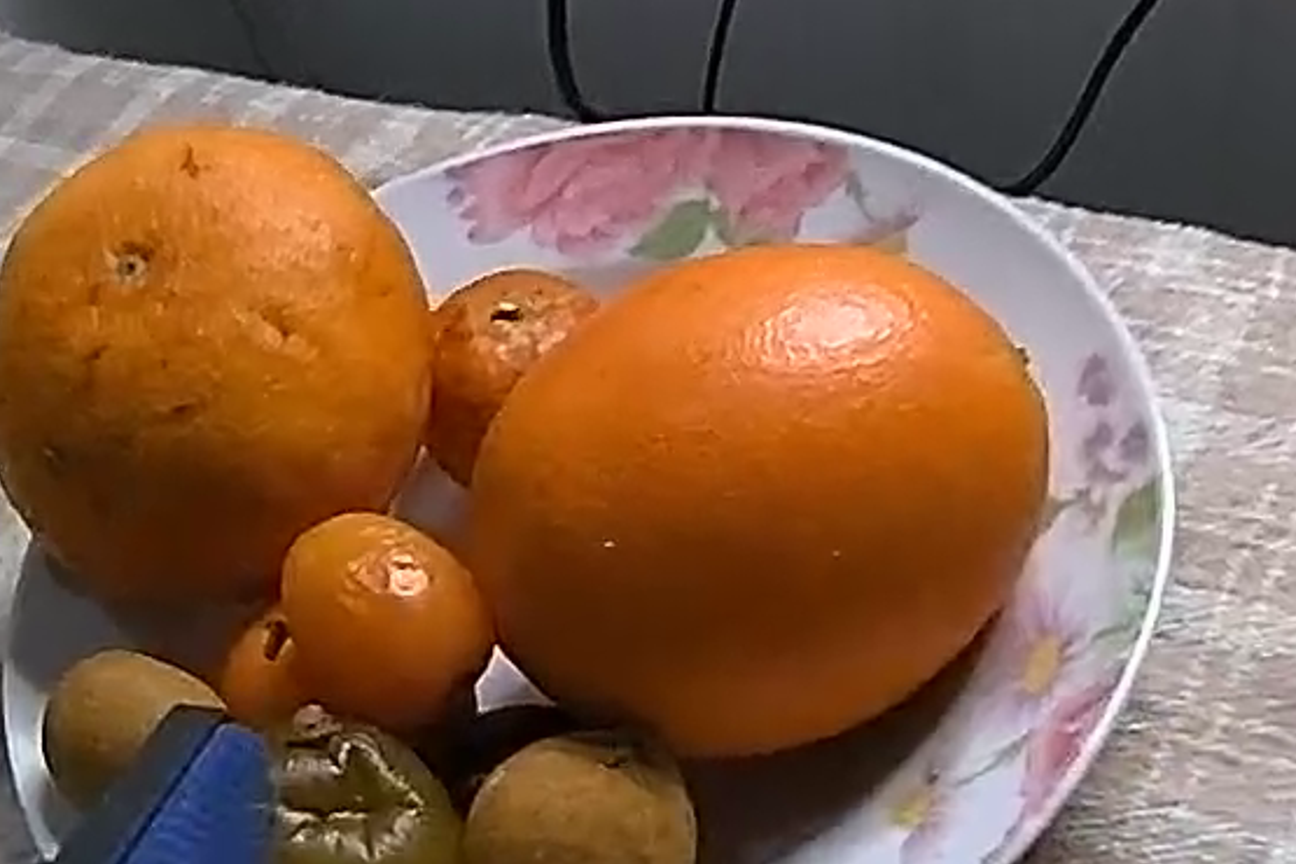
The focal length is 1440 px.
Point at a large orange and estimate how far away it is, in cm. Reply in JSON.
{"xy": [755, 503], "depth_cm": 16.0}
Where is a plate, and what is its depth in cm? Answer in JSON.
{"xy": [846, 851], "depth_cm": 16.8}
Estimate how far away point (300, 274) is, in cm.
18.9
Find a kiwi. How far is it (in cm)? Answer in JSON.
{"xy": [584, 820], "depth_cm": 15.3}
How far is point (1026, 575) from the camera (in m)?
0.20
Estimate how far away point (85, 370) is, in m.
0.18
